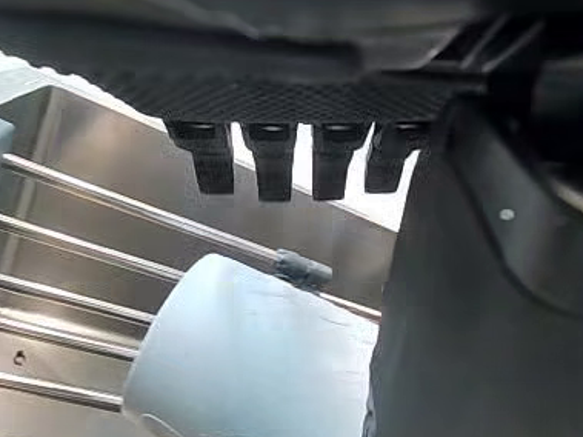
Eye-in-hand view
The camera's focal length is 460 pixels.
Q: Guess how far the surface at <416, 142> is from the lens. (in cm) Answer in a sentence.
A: I'd say 10.0 cm.
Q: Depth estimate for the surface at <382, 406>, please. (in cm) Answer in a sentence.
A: The camera is 7.8 cm from the surface at <382, 406>.
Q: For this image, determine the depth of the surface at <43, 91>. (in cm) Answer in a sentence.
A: The camera is 30.2 cm from the surface at <43, 91>.
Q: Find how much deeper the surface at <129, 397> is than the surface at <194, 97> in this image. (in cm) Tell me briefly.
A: 7.2 cm farther.
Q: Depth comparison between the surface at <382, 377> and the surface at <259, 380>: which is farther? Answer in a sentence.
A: I think the surface at <259, 380>.
